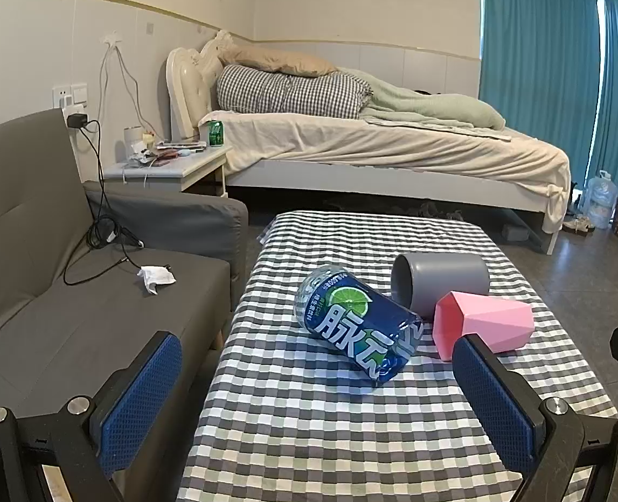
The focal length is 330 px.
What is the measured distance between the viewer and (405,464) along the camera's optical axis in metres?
0.202

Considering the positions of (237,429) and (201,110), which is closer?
(237,429)

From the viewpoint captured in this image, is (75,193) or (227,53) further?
(227,53)

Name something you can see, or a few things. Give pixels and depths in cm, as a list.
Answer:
- grey cup (442, 286): 32.4 cm
- blue plastic bottle (358, 330): 26.4 cm
- pink faceted cup (482, 323): 26.7 cm
- checked table (328, 438): 22.5 cm
- grey sofa (32, 282): 63.9 cm
- bed (382, 142): 146.5 cm

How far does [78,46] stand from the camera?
0.785 m

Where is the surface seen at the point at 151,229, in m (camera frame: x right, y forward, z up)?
(-0.459, 0.888, 0.059)

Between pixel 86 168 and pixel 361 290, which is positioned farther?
pixel 86 168

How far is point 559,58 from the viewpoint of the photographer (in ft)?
7.188

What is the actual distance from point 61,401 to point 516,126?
3612 millimetres

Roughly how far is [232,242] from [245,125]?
85.6 cm

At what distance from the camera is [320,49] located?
2558mm

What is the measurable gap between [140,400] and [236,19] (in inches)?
110.57

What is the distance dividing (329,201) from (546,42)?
2.858 metres

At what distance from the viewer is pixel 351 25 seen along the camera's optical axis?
2432 millimetres

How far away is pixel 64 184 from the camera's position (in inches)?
30.05

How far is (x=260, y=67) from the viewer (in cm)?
170.3

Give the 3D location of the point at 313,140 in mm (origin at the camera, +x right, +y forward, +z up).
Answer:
(19, 1505, 518)

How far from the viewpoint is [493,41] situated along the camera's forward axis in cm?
228.6
